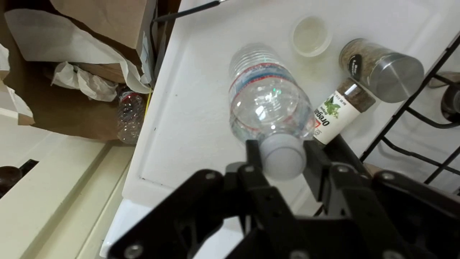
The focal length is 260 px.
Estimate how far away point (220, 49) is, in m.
0.32
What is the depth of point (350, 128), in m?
0.41
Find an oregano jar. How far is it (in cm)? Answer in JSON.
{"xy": [341, 113], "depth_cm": 31.3}
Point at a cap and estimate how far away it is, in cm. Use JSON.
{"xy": [285, 162], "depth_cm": 15.4}
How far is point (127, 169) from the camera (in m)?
0.62
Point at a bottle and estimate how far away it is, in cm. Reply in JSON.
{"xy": [267, 95], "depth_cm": 18.3}
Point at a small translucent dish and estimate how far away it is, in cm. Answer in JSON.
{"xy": [311, 35], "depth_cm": 30.2}
